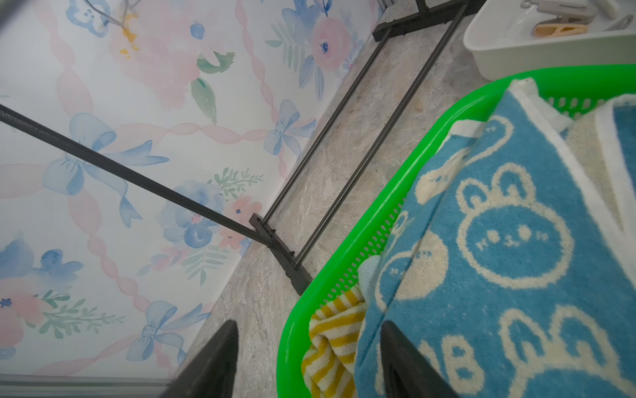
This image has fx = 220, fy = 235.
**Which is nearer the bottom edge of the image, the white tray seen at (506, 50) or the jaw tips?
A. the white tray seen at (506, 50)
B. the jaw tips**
B

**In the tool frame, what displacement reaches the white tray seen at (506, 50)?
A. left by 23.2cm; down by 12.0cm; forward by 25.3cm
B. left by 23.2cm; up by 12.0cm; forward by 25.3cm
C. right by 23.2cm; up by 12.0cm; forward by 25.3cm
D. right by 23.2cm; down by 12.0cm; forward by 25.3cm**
C

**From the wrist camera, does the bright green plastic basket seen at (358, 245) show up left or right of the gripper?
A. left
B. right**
B

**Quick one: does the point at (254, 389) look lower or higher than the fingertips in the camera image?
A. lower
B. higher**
A

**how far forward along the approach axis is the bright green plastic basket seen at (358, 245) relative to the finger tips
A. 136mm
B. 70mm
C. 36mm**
A

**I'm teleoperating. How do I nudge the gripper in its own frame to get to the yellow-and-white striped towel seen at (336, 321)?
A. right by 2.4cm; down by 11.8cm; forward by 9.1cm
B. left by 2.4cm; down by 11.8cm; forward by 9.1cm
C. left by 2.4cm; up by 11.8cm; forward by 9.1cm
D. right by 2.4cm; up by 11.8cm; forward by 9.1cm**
A

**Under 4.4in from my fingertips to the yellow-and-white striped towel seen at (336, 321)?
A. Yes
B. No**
B

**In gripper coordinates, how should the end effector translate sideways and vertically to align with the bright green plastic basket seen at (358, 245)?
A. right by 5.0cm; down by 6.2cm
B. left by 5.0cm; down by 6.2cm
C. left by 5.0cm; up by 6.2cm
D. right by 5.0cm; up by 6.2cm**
A

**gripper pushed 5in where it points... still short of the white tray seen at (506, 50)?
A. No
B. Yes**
B

